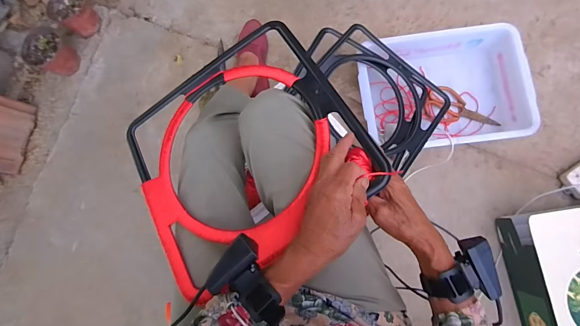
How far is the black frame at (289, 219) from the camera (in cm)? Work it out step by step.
Opposite edges: (156, 231), (339, 93)
Physical size ≈ 34.0 cm
Size in the image = sqrt((339 - 156)^2 + (231 - 93)^2) = 229 px
Focal length ≈ 320 px
Depth = focal length * physical size / size in the image = 320 * 34.0 / 229 = 47.5 cm
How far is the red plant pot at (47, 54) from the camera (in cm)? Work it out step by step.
Opposite edges: (24, 40), (80, 61)
Physical size ≈ 17.8 cm
Size in the image = sqrt((80 - 24)^2 + (61 - 40)^2) = 60 px
Depth = focal length * physical size / size in the image = 320 * 17.8 / 60 = 94.9 cm
